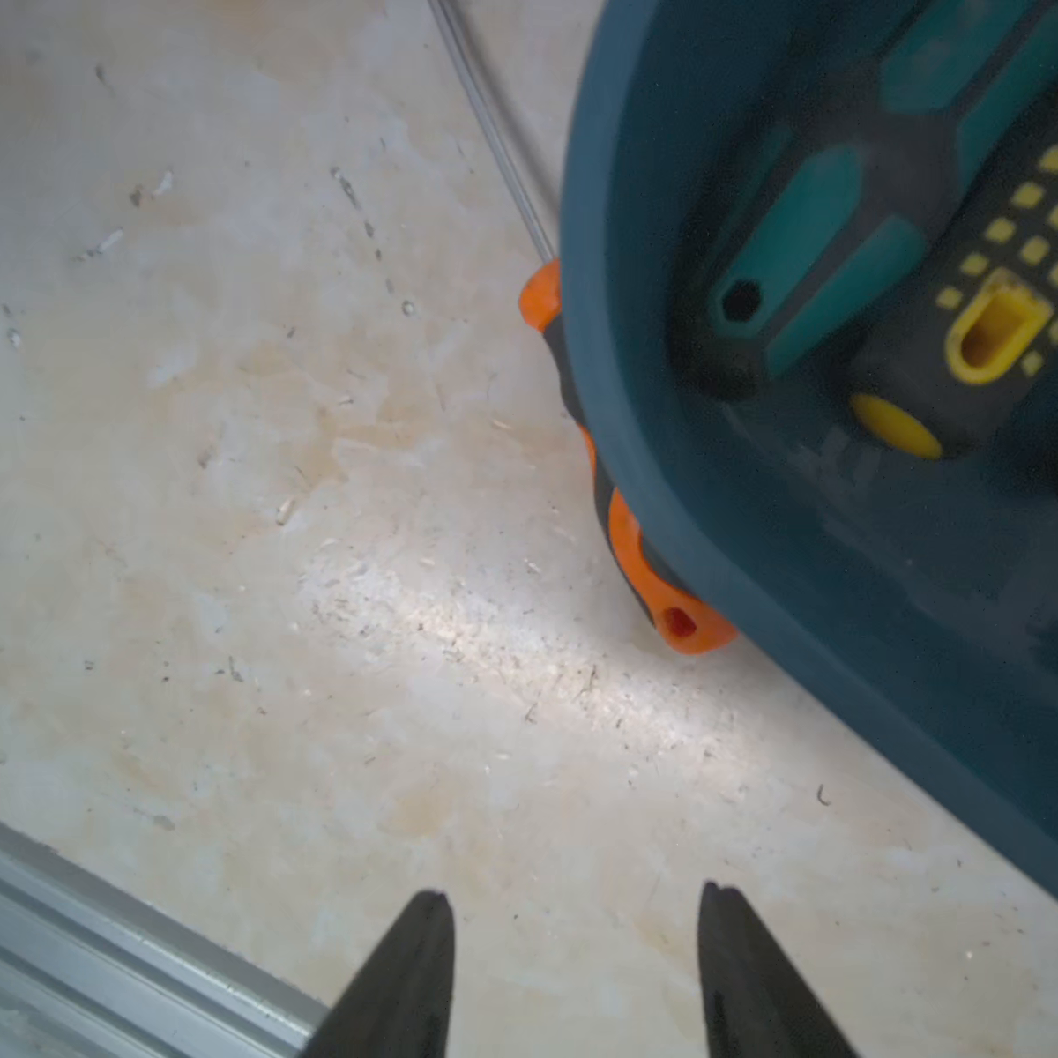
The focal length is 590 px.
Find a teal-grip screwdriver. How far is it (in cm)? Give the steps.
Pixel: (822, 214)
Endpoints: (797, 102), (946, 223)
Size in the image = √((946 - 797)² + (223 - 102)²) = 192 px
Real size ≈ 2.9 cm
Distance from the camera = focal length × real size / size in the image = 590 × 2.9 / 192 = 8.9 cm
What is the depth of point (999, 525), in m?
0.120
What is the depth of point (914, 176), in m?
0.088
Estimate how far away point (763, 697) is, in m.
0.143
